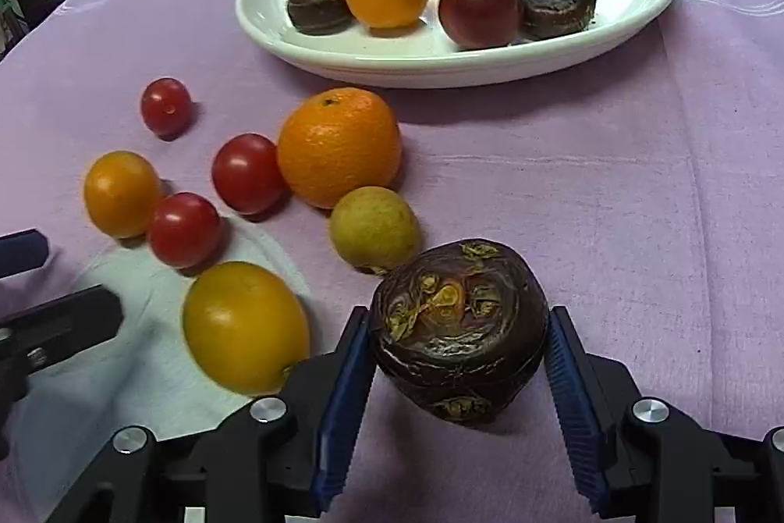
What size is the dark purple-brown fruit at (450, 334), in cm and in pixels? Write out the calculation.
True size ≈ 4.3 cm
Endpoints: (403, 392), (518, 254)
Size in the image = √((518 - 403)² + (392 - 254)²) = 180 px
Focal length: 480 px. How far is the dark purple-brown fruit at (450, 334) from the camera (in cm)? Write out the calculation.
Distance from the camera = focal length · true size / size in the image = 480 · 4.3 / 180 = 11.5 cm
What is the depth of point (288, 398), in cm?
8.3
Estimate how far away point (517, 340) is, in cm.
10.2
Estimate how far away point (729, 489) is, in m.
0.061
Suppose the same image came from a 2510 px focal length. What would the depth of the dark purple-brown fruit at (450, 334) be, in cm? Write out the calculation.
Distance from the camera = focal length · true size / size in the image = 2510 · 4.3 / 180 = 60.0 cm
